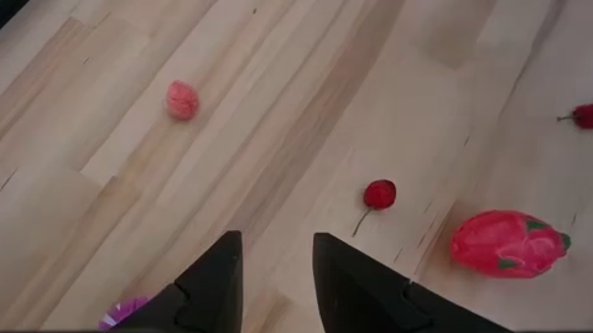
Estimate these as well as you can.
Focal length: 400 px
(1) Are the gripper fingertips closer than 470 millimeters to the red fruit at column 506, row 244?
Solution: yes
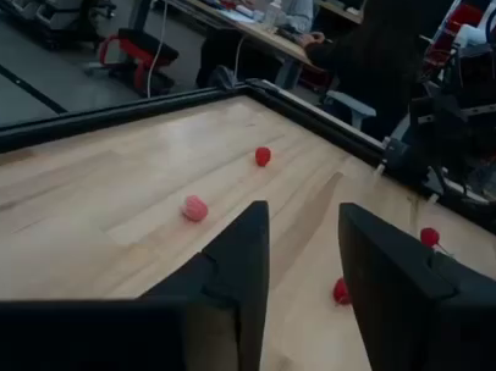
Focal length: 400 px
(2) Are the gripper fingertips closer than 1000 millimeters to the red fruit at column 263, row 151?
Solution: yes
